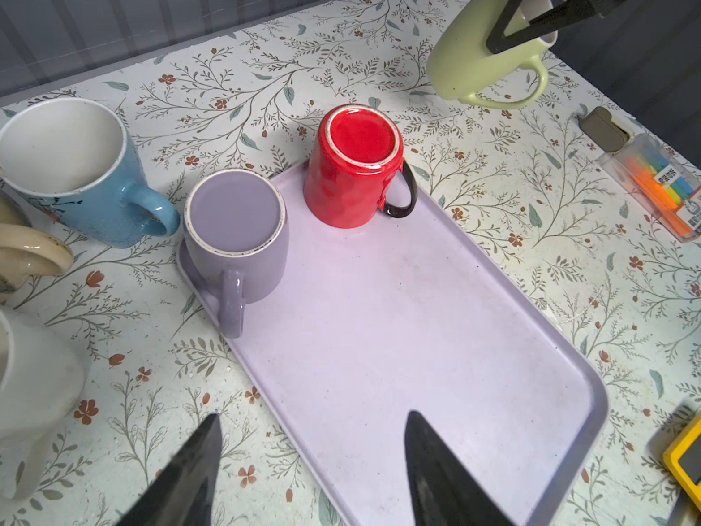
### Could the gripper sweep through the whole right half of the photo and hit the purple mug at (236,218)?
no

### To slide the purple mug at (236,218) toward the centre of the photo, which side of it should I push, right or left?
left

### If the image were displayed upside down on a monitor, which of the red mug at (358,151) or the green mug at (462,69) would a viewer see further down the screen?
the green mug

